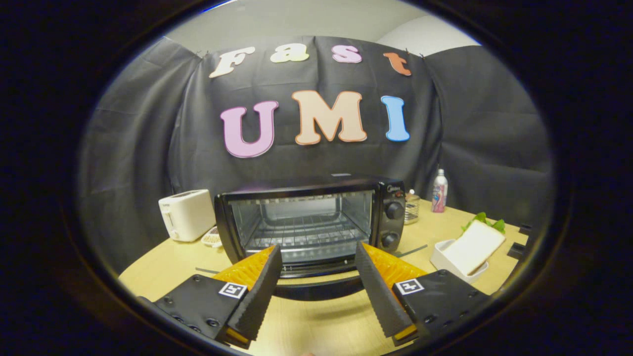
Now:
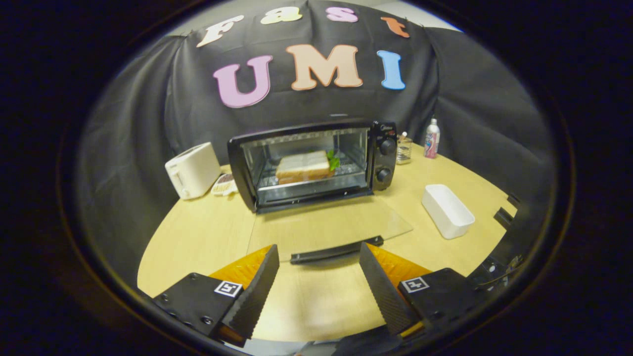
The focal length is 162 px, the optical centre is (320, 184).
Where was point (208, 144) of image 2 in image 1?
[206, 191]
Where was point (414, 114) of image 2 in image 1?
[419, 167]
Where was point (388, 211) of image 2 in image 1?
hidden
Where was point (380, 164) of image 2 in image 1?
[386, 230]
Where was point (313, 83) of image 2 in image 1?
[317, 137]
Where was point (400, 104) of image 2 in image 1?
[405, 157]
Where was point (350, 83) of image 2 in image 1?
[355, 137]
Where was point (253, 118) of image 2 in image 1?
[255, 170]
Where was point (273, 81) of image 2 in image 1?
[277, 132]
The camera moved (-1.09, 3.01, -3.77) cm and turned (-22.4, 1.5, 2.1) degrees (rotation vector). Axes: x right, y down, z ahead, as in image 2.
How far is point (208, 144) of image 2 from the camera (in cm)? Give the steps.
Match in image 1: (206, 191)
Lens distortion: too large to triangulate
Depth: about 52.5 cm
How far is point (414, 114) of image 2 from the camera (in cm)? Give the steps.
Match in image 1: (419, 167)
Lens distortion: too large to triangulate
Depth: about 78.5 cm
